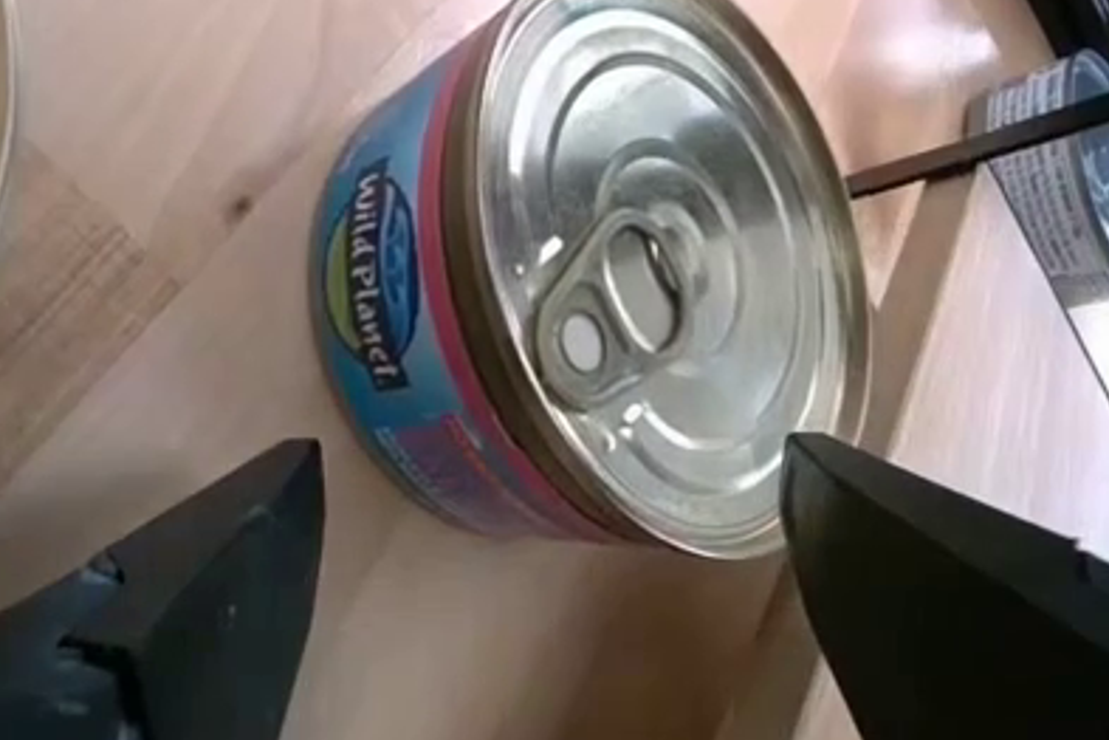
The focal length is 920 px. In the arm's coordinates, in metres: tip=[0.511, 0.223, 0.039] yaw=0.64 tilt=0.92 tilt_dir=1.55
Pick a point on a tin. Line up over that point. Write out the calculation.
Tin: at (591, 312)
Where the gripper would land: (505, 486)
Error right in the image: about 0.010 m
Error up in the image: about 0.023 m
Image right, in the arm's axes = (cos(yaw), sin(yaw)) = (cos(0.64), sin(0.64)) = (0.802, 0.597)
Image up, in the arm's axes = (-sin(yaw), cos(yaw)) = (-0.597, 0.802)
Move = error right * image right + error up * image up = 0.010 * (0.802, 0.597) + 0.023 * (-0.597, 0.802) = (-0.006, 0.024) m
New position = tip + move = (0.511, 0.223) + (-0.006, 0.024) = (0.505, 0.247) m
Length of the move = sqrt((-0.006)^2 + 0.024^2) = 0.025 m
Lined up already (within 0.02 m)? 0.025 >= 0.02, so no
